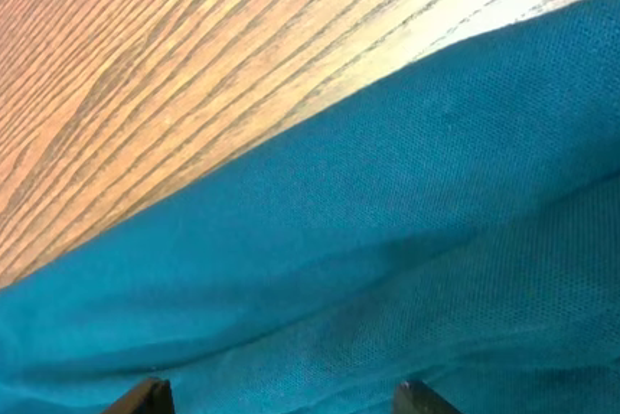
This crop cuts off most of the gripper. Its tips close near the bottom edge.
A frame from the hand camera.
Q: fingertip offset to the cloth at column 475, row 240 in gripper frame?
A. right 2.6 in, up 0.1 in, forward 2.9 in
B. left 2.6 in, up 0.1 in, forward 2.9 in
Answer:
A.
